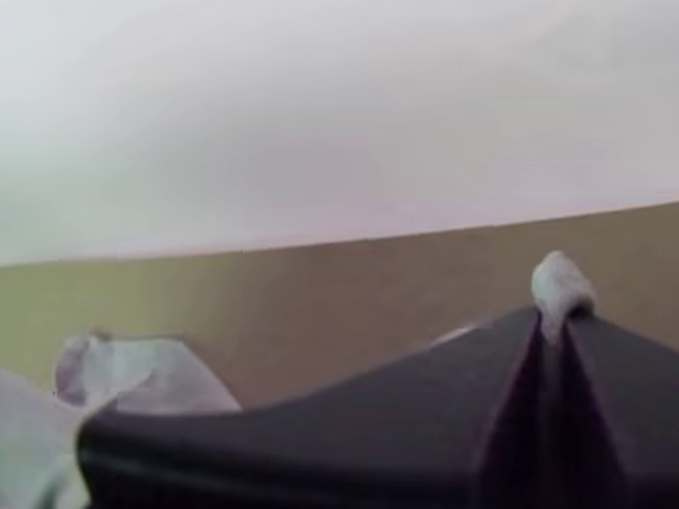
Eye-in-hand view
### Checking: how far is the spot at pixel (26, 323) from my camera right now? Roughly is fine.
72cm

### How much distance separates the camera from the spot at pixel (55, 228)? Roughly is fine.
72cm

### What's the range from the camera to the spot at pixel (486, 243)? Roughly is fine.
46cm

